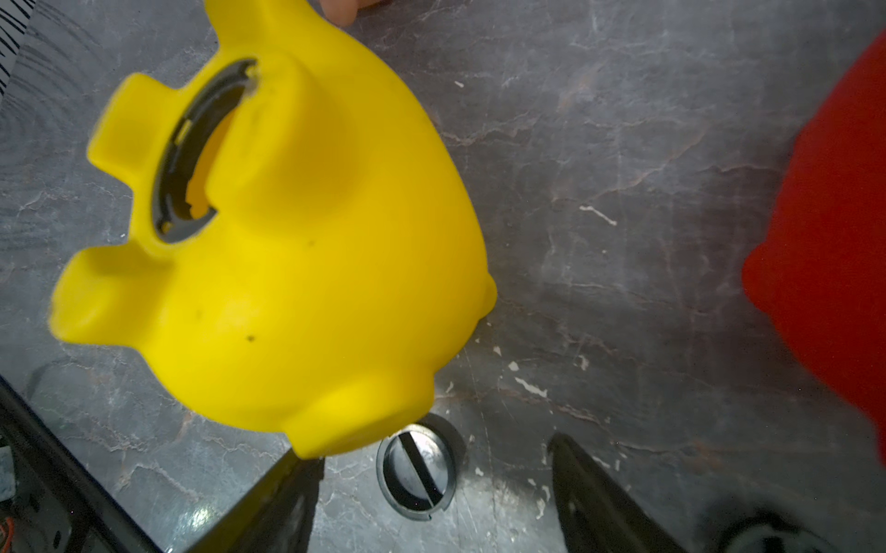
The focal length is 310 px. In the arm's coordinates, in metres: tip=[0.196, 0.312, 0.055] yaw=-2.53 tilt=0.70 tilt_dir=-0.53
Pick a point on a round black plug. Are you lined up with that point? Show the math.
Round black plug: at (416, 474)
Going straight down, the gripper lands at: (468, 414)
Gap right in the image ≈ -0.025 m
Gap up in the image ≈ -0.027 m
Image right, in the arm's axes = (cos(yaw), sin(yaw)) = (cos(-2.53), sin(-2.53)) = (-0.819, -0.574)
Image up, in the arm's axes = (-sin(yaw), cos(yaw)) = (0.574, -0.819)
Move = gap right · image right + gap up · image up = -0.025 · (-0.819, -0.574) + (-0.027) · (0.574, -0.819) = (0.005, 0.036) m
New position = tip + move = (0.196, 0.312) + (0.005, 0.036) = (0.201, 0.348) m
Distance to move = √(0.005² + 0.036²) = 0.036 m
Lined up (within 0.02 m)? 0.036 ≥ 0.02, so no
